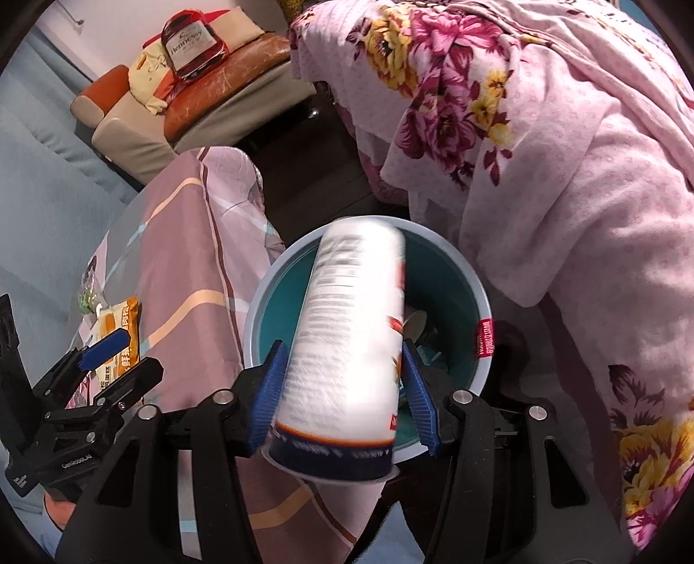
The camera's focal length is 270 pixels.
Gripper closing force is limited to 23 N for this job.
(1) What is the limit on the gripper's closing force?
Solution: 23 N
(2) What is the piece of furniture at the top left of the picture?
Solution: A sofa or padded armchair
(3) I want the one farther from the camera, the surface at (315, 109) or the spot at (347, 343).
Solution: the surface at (315, 109)
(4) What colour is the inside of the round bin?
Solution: The inside of the bin is teal.
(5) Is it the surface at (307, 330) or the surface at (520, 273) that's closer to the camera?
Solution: the surface at (307, 330)
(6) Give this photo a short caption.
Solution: Gripper holding a container over a bin
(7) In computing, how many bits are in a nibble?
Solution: Four bits
